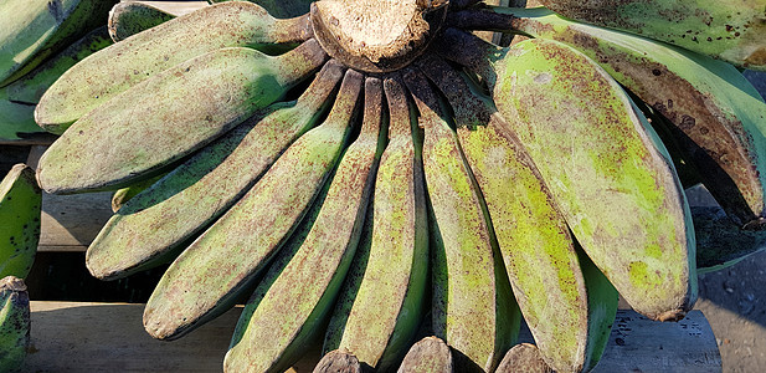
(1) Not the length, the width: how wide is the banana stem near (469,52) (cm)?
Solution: Probably around 1.6 centimetres.
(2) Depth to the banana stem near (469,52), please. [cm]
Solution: Somewhere near 49.3 centimetres.
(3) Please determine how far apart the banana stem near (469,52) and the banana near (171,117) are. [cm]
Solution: approx 15.7 centimetres
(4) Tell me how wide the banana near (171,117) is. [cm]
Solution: Roughly 4.3 centimetres.
